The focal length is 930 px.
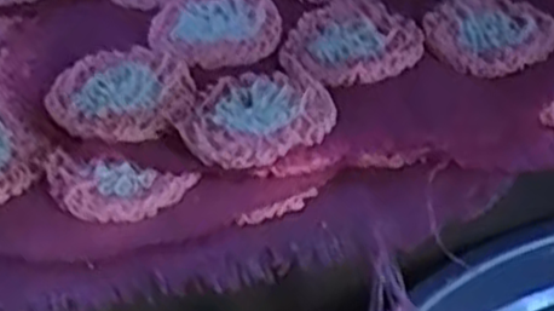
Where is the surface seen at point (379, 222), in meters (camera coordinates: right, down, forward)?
(0.048, 0.031, 0.438)

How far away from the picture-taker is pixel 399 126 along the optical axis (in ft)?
1.556

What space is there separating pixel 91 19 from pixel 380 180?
216 millimetres

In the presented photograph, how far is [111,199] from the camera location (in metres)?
0.453

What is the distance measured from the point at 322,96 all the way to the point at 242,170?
65 millimetres

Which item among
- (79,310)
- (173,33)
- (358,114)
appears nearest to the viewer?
(79,310)

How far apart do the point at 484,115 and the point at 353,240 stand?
0.106m

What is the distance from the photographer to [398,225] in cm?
43.7

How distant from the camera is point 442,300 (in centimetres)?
49.1

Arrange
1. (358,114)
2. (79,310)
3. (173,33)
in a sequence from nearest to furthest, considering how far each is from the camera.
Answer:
(79,310), (358,114), (173,33)

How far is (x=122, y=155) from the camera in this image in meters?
0.469

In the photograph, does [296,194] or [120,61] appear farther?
[120,61]

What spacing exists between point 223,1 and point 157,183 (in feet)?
0.500

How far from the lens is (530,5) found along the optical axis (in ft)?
1.836

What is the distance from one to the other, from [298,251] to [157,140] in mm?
99

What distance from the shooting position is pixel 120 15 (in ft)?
1.862

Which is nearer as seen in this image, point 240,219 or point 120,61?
point 240,219

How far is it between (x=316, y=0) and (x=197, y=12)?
0.236 feet

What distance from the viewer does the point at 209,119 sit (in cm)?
47.4

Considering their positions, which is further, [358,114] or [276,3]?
[276,3]

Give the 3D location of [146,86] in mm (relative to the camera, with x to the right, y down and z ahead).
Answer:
(-71, -38, 505)

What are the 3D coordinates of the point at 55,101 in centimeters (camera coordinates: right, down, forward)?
(-12.1, -3.0, 50.2)

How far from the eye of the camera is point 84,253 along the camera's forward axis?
17.22 inches
